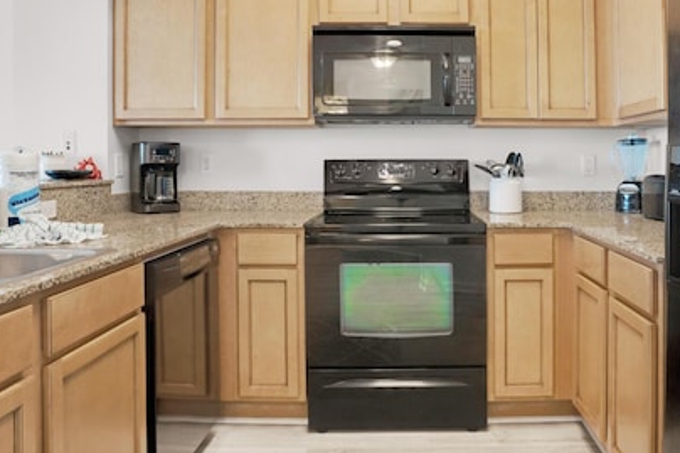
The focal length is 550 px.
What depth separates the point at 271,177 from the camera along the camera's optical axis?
302 centimetres

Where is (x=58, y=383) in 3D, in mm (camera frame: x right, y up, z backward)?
(-640, -354, -1393)

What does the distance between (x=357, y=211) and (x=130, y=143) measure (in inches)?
48.3

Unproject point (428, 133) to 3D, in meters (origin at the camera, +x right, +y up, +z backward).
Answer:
(0.48, 0.50, -2.87)

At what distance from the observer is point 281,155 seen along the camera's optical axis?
3004mm

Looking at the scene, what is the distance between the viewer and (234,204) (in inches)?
120

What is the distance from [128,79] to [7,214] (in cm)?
97

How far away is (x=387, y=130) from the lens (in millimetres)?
2892

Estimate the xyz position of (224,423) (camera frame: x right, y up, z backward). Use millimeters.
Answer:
(-500, -873, -2627)

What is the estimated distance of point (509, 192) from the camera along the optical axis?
2632mm

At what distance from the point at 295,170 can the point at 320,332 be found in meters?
0.96

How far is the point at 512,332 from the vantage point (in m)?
2.36

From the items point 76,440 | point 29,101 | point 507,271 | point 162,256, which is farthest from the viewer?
point 29,101

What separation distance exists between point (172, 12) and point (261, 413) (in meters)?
1.92

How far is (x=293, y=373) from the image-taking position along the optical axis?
2.51 m

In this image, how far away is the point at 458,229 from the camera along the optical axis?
7.61 ft

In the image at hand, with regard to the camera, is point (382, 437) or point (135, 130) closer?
point (382, 437)

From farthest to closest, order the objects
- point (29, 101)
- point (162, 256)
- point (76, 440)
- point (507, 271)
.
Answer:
point (29, 101) → point (507, 271) → point (162, 256) → point (76, 440)

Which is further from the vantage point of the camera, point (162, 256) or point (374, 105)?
point (374, 105)

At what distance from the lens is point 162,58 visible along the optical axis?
8.92 ft

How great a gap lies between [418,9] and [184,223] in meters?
1.46

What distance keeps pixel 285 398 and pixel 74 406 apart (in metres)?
1.18

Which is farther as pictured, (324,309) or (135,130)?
(135,130)
